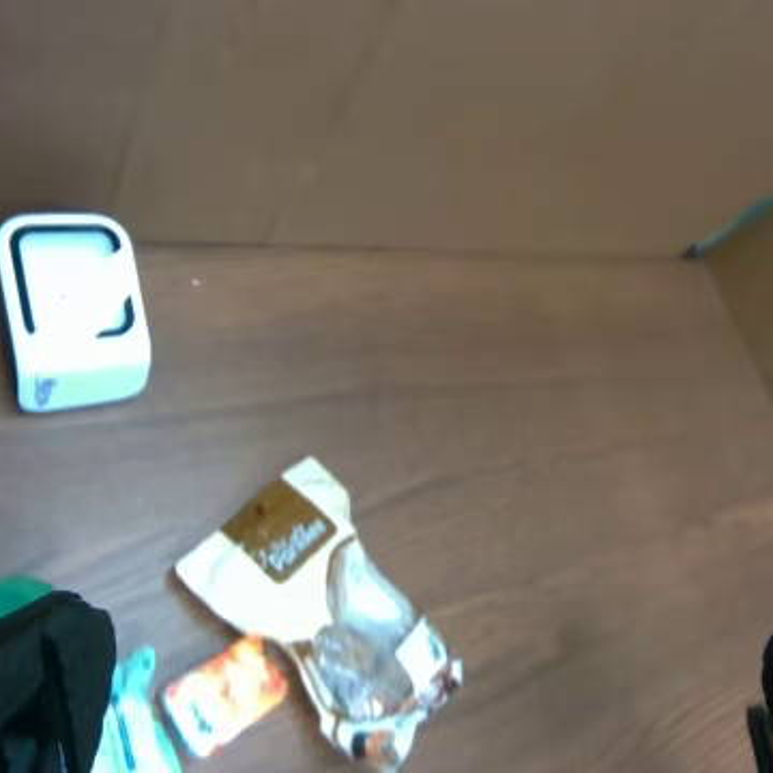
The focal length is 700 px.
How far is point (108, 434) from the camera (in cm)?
53.6
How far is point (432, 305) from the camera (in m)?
0.764
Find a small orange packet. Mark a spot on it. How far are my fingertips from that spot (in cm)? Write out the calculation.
Where the fingertips would meet: at (425, 635), depth ≈ 9.5 cm
Small orange packet: at (222, 696), depth ≈ 47.6 cm
Forward = object depth − fingertip depth = 47.6 − 9.5 = 38.1 cm
Right of the fingertips ≈ -14.3 cm
Down from the fingertips ≈ 17.8 cm
Straight-line distance = √(forward² + right² + down²) = √(38.1² + (-14.3)² + 17.8²) = 44.4 cm
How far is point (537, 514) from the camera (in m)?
0.719
